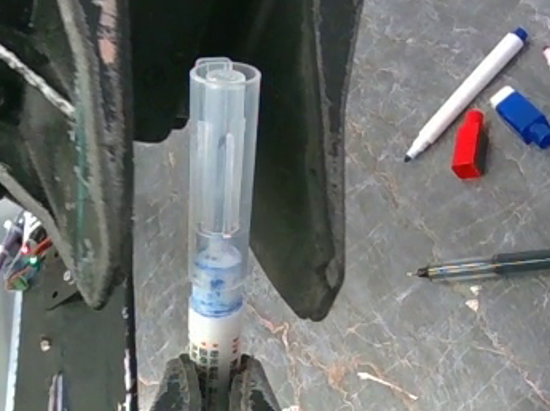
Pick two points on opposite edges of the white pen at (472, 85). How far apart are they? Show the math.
Real size ~ 8.5 cm
Edge pixels: (405, 159), (524, 30)
Size in pixels = sqrt((524 - 405)**2 + (159 - 30)**2) = 176 px
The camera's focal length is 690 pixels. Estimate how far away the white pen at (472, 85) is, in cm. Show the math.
Distance = focal length * real size / size in pixels = 690 * 8.5 / 176 = 33.3 cm
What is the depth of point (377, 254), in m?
0.355
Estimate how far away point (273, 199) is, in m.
0.155
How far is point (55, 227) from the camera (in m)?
0.138
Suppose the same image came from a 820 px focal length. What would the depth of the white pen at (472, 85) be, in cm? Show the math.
Distance = focal length * real size / size in pixels = 820 * 8.5 / 176 = 39.6 cm
